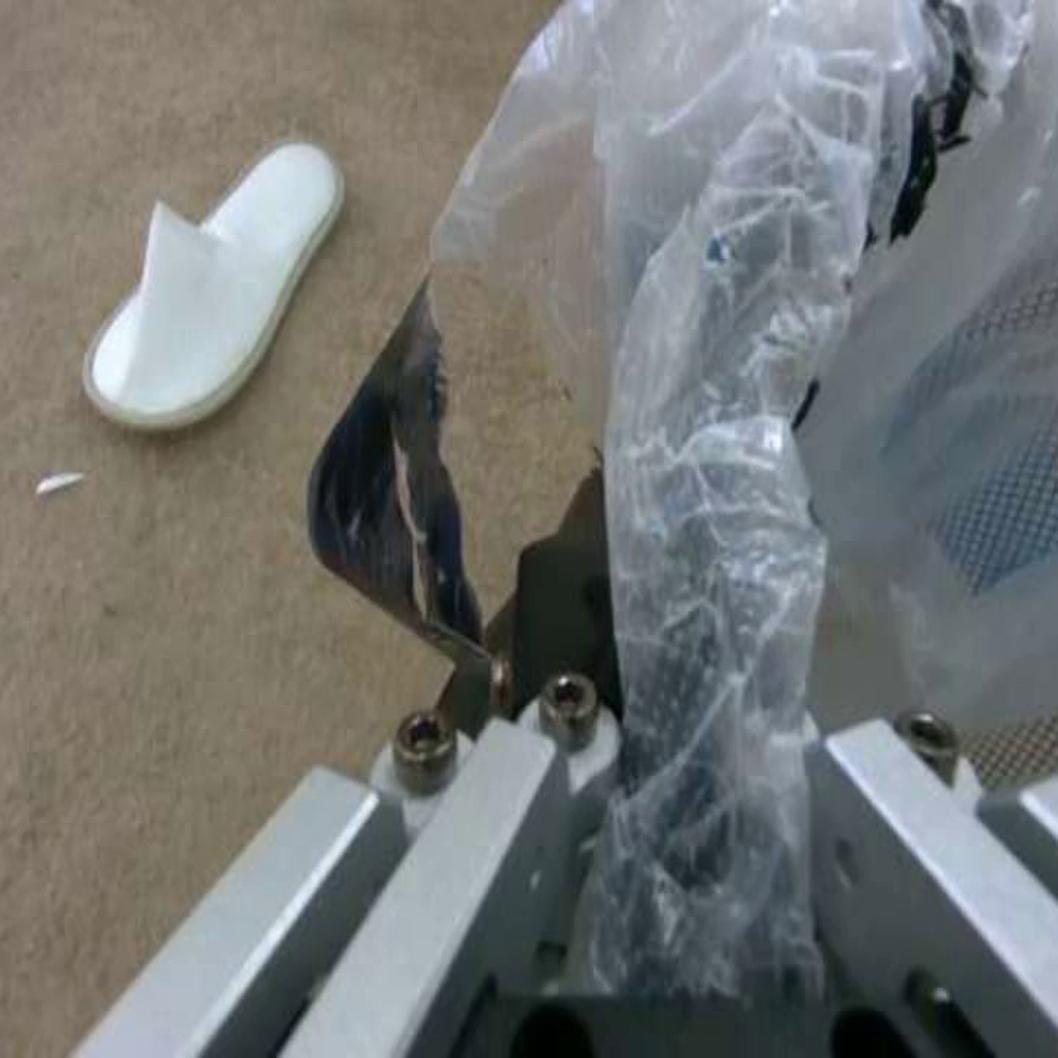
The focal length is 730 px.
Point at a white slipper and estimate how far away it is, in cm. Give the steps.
Position in the image: (188, 335)
Edge pixels: (133, 427), (280, 146)
Span in pixels = √((280 − 133)² + (427 − 146)²) = 317 px
Actual span ≈ 24.4 cm
Depth = focal length × actual span / span in pixels = 730 × 24.4 / 317 = 56.2 cm
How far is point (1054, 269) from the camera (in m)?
0.154
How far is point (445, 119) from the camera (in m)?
0.729
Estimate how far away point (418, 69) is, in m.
0.756
